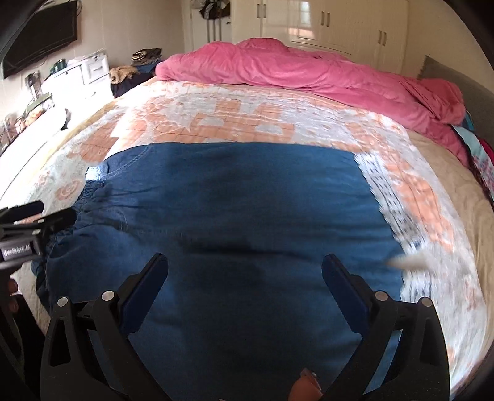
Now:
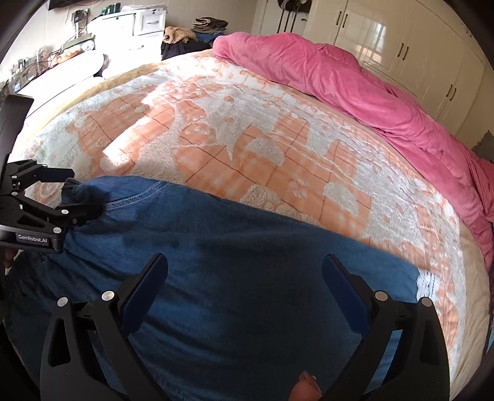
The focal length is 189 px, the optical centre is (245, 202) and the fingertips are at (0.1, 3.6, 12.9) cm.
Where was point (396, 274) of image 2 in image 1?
[327, 156]
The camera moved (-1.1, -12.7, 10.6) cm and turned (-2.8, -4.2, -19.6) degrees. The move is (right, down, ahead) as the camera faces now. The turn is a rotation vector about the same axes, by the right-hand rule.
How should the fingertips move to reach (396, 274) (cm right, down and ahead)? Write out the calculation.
Match in image 1: (327, 156)
Lens distortion: too large to triangulate
Depth by eye ≈ 16.8 cm
Right of the camera ≈ 19.0 cm
Down from the camera ≈ 9.1 cm
Offset = (right, down, depth) - fingertips = (19.0, 9.1, 16.8) - (0.1, 3.6, 12.9) = (18.9, 5.5, 3.9) cm
Is that point where the fingertips would close? no
